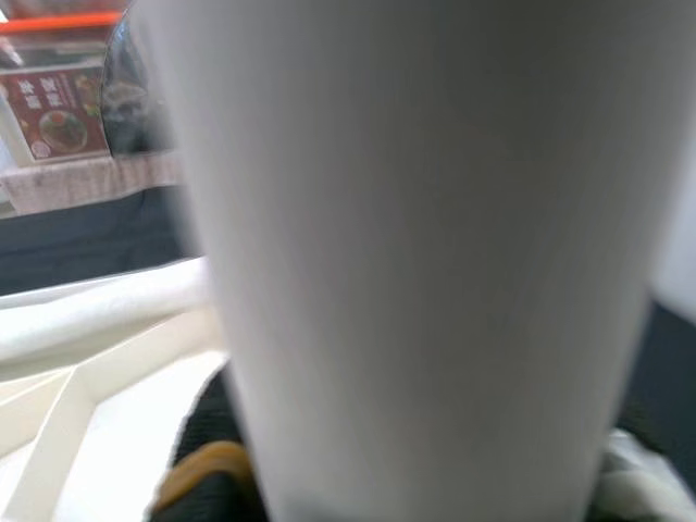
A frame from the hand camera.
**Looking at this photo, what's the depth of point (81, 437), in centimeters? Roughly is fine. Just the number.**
24

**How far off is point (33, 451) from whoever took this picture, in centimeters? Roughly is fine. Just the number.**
21

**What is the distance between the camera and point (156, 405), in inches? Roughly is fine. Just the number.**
10

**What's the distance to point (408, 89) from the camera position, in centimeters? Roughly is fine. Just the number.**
4

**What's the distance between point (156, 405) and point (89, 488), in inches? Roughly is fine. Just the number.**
2

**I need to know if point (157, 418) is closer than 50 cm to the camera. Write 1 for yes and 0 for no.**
1

